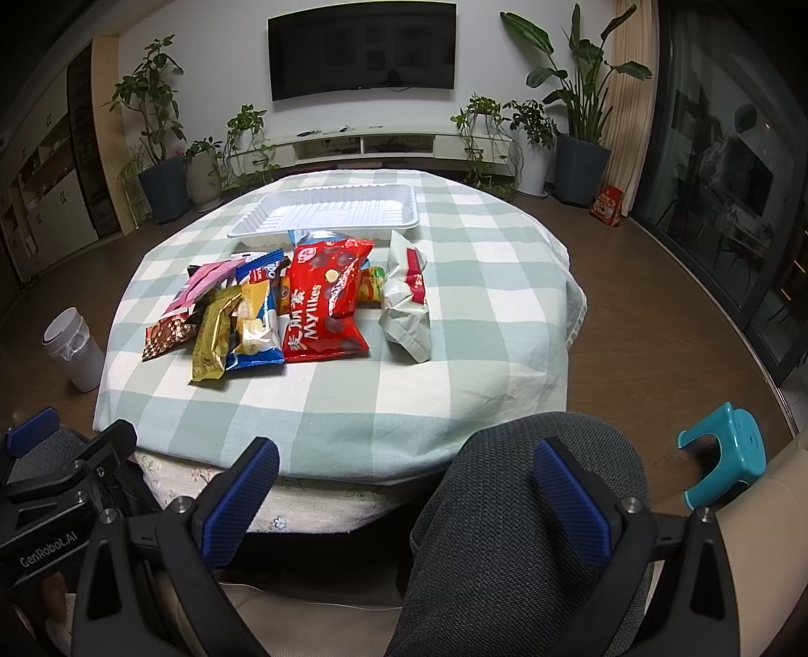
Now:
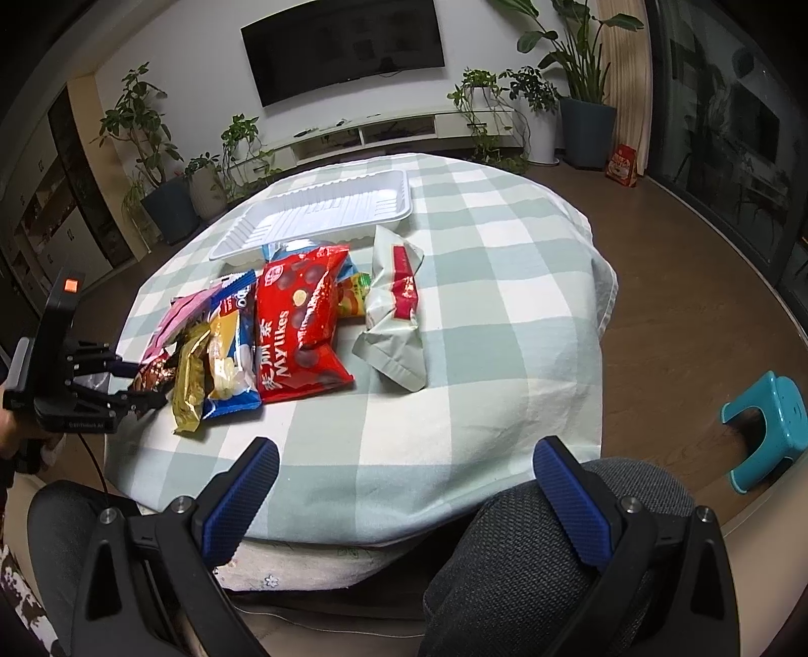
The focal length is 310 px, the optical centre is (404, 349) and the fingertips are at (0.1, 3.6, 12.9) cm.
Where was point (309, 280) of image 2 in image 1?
[340, 263]
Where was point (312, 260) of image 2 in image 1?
[342, 247]
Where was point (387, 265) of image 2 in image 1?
[402, 262]
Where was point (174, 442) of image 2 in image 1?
[190, 391]
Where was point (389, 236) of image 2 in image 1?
[402, 240]
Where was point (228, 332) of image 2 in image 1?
[257, 297]
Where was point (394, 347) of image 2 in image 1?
[410, 323]
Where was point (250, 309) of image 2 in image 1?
[276, 282]
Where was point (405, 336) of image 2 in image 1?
[419, 316]
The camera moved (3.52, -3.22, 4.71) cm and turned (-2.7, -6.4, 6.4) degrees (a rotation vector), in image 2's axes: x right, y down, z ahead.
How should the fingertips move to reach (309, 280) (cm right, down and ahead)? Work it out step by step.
Match in image 1: (340, 263)
Lens distortion: small
With the camera's turn undone = (340, 263) rotated by (2.7, 6.4, -6.4) degrees = (365, 255)
Disparity in x = 365 - 309 = 56 px
Pixels from centre = 365 - 404 = -39 px
Depth = (focal length * move right - pixels from centre * move ahead) / disparity = (310 * 3.52 - (-39) * 4.71) / 56 = (1091.2 - (-183.69)) / 56 = 1274.89 / 56 = 22.8 cm
Right of the camera ≈ -7.4 cm
Down from the camera ≈ -5.3 cm
From the fingertips = (right, down, depth) - fingertips = (-7.4, -5.3, 22.8) - (0.1, 3.6, 12.9) = (-7.5, -8.9, 9.9) cm
Between the fingers? no
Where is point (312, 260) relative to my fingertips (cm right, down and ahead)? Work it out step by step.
Match in image 1: (342, 247)
Lens distortion: small
With the camera's turn undone = (342, 247) rotated by (2.7, 6.4, -6.4) degrees = (365, 238)
Disparity in x = 365 - 312 = 53 px
Pixels from centre = 365 - 404 = -39 px
Depth = (focal length * move right - pixels from centre * move ahead) / disparity = (310 * 3.52 - (-39) * 4.71) / 53 = (1091.2 - (-183.69)) / 53 = 1274.89 / 53 = 24.1 cm
Right of the camera ≈ -7.6 cm
Down from the camera ≈ -7.3 cm
From the fingertips = (right, down, depth) - fingertips = (-7.6, -7.3, 24.1) - (0.1, 3.6, 12.9) = (-7.7, -10.9, 11.2) cm
Between the fingers? no
